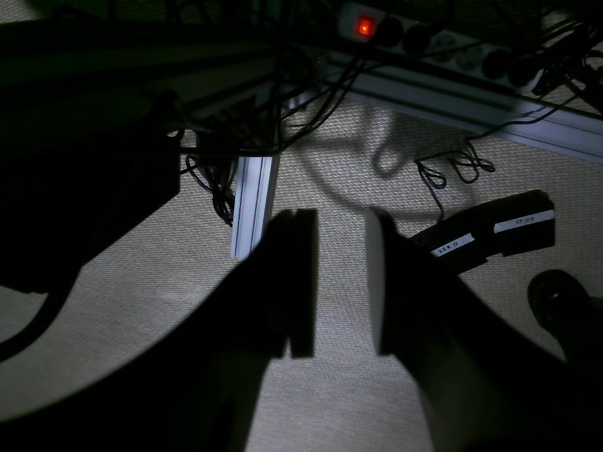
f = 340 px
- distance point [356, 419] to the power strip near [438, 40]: 955 mm
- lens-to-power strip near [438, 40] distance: 450 mm
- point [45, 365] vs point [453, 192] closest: Point [453, 192]
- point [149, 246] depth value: 792 mm
